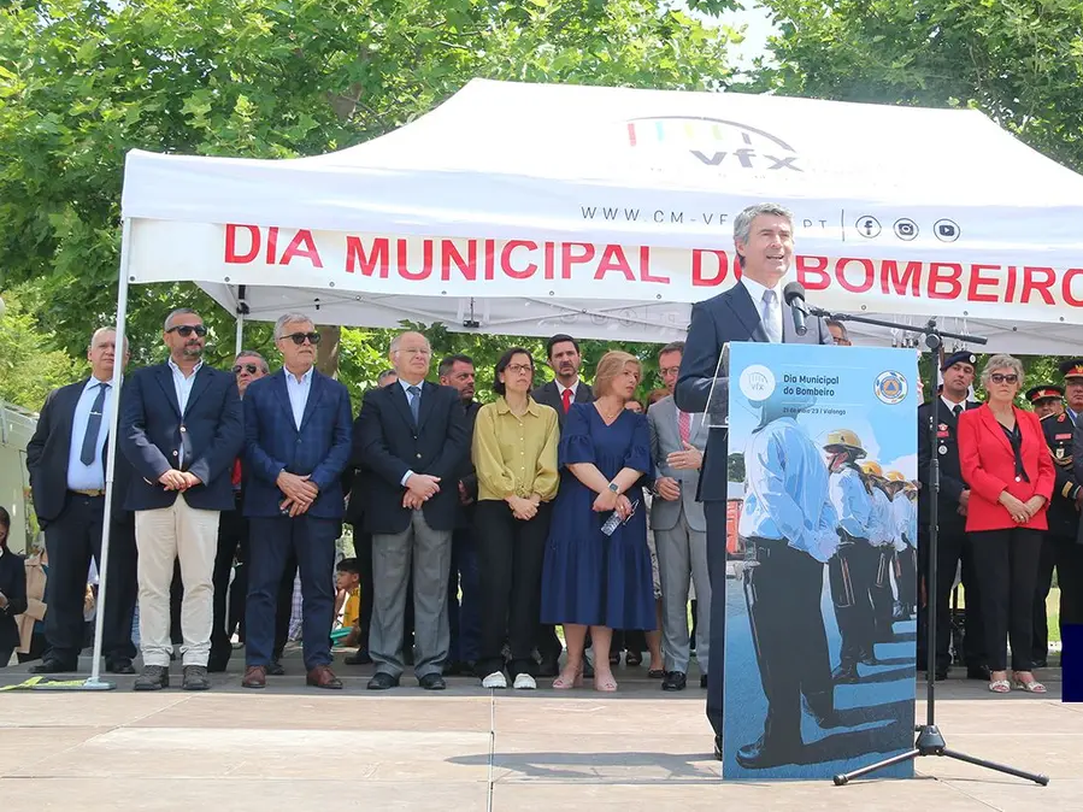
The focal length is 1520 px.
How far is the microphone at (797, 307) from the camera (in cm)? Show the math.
Edge pixels: (791, 281), (802, 334)
Physical size across the line of sight ≈ 19.8 cm
Size in the image = sqrt((802 - 791)^2 + (334 - 281)^2) = 54 px
Distance from the camera = focal length * physical size / size in the image = 1520 * 19.8 / 54 = 557.3 cm
